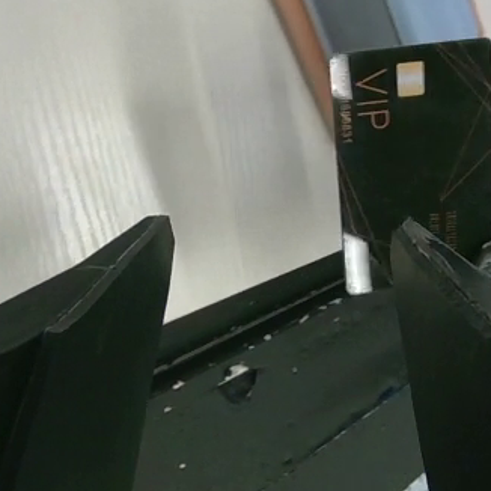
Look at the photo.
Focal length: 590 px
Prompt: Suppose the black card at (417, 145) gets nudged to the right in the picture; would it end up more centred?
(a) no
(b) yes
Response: a

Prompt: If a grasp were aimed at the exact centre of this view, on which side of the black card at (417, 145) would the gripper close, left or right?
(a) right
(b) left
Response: b

